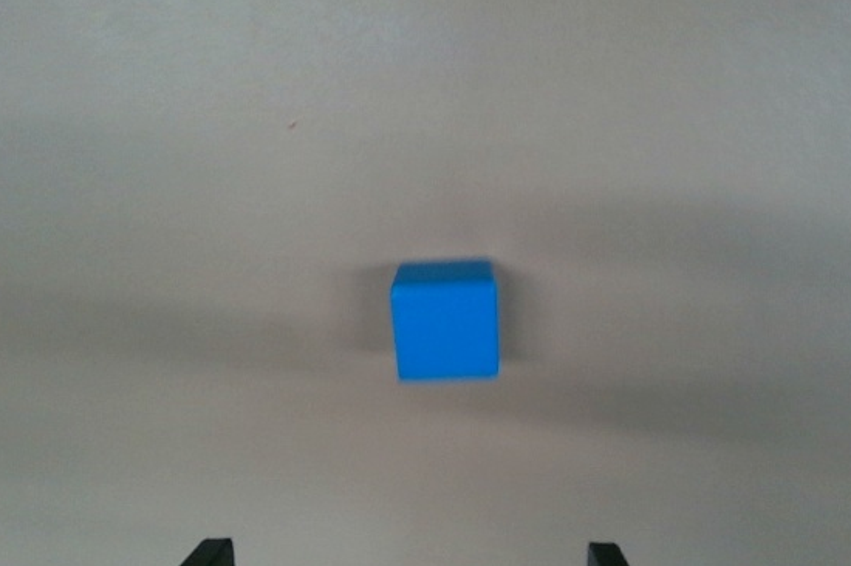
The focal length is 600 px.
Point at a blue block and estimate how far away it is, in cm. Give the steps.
Pixel: (446, 319)
Endpoints: (392, 323), (499, 318)
Size in pixels = sqrt((499 - 392)^2 + (323 - 318)^2) = 107 px
True size ≈ 5.1 cm
Distance from the camera = focal length * true size / size in pixels = 600 * 5.1 / 107 = 28.6 cm
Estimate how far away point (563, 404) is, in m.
0.356
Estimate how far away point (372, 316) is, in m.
0.340
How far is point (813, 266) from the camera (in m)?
0.320
